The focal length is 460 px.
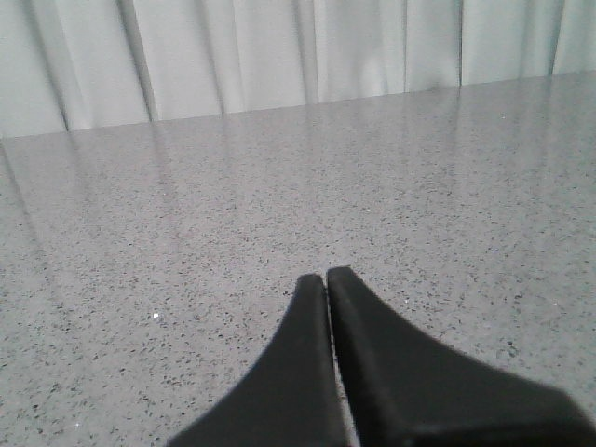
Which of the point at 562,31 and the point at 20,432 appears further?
the point at 562,31

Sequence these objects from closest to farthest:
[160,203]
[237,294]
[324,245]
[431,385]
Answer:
1. [431,385]
2. [237,294]
3. [324,245]
4. [160,203]

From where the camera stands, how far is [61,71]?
2.208ft

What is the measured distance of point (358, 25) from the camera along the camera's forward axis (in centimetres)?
69.6

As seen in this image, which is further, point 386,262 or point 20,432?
point 386,262

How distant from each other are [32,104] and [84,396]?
1.934 feet

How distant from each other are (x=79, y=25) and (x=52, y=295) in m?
0.48

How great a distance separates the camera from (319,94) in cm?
72.8

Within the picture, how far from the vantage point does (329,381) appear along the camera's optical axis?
6.5 cm

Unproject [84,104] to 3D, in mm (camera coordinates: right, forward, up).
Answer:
(-302, 695, 148)

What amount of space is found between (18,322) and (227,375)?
0.15 metres

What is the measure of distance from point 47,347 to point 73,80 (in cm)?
52.4

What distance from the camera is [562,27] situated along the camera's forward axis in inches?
28.14

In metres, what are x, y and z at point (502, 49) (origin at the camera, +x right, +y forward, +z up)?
(0.335, 0.721, 0.239)

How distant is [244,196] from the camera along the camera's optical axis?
42.7 centimetres

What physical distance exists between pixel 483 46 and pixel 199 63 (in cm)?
43.6

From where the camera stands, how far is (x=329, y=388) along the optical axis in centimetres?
6.2

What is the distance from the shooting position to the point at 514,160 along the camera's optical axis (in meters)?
0.44

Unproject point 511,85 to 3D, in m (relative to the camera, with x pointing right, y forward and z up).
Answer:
(0.344, 0.709, 0.181)

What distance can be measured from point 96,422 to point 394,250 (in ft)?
0.66

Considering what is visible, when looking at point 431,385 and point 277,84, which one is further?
point 277,84

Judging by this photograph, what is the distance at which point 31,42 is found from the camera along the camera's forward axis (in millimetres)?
650

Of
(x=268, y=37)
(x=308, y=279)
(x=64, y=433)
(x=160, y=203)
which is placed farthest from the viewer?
(x=268, y=37)
